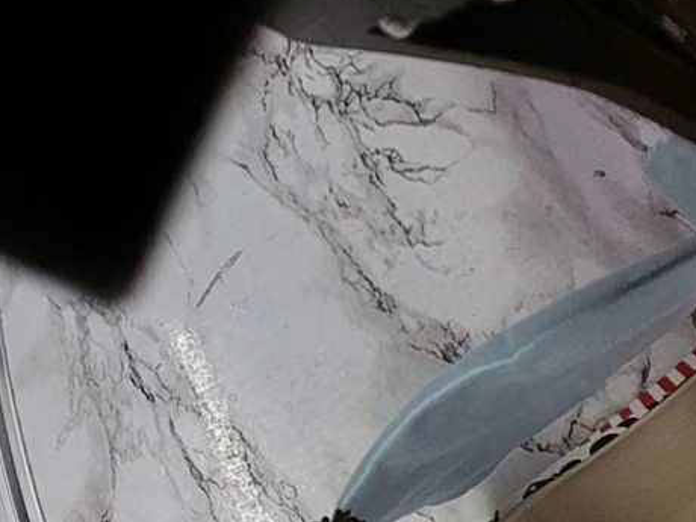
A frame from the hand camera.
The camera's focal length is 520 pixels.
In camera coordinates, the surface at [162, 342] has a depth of 20.3 centimetres.
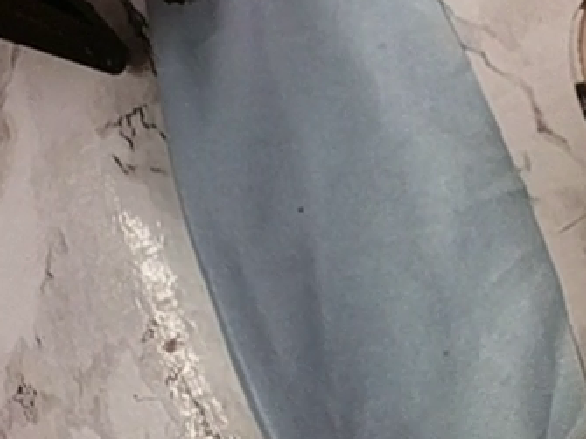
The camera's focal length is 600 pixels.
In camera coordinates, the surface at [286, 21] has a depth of 14.0 centimetres.
